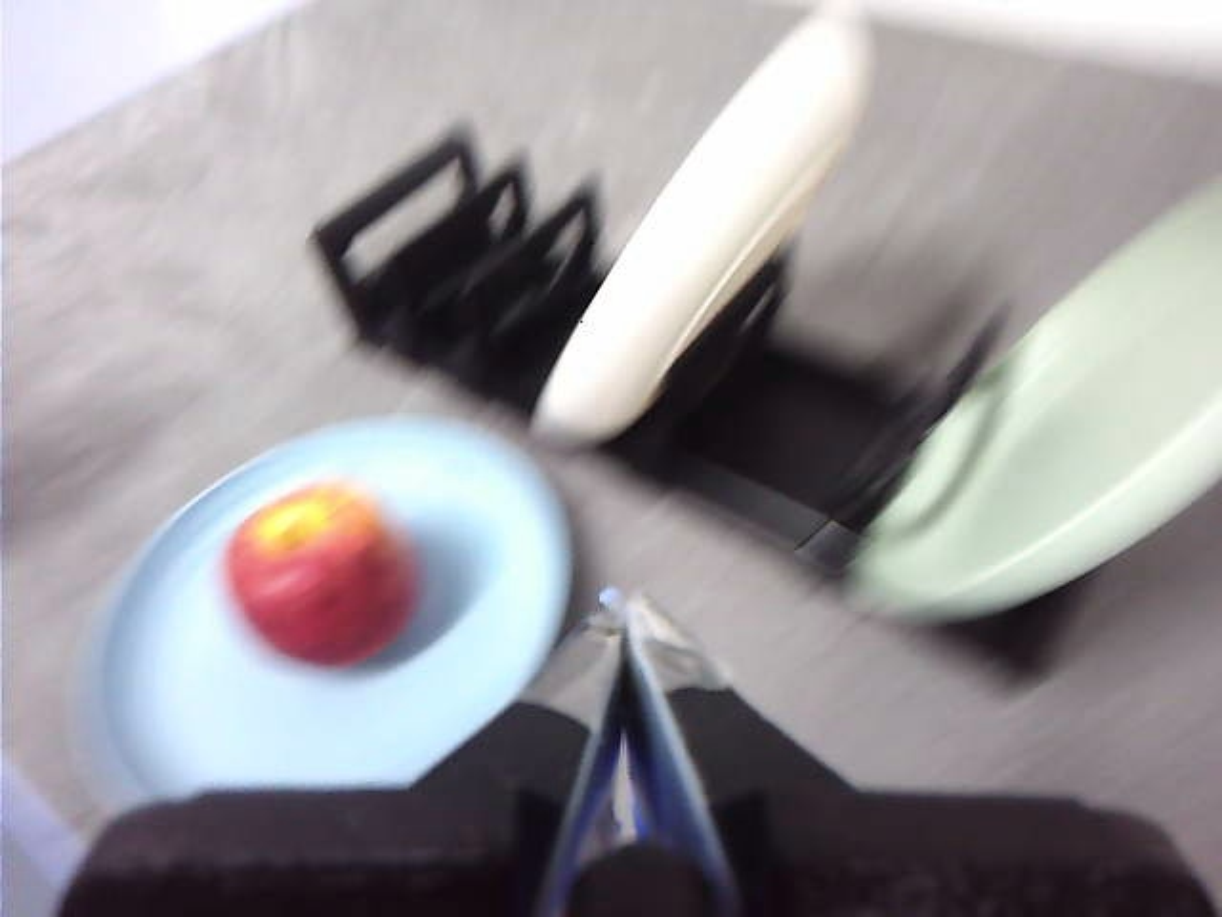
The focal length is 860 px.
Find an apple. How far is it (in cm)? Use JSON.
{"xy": [319, 570], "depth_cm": 32.3}
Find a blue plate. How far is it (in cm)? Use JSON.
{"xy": [468, 575], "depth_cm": 39.4}
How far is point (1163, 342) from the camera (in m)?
0.318
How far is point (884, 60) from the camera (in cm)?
65.7
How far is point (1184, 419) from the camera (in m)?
0.217
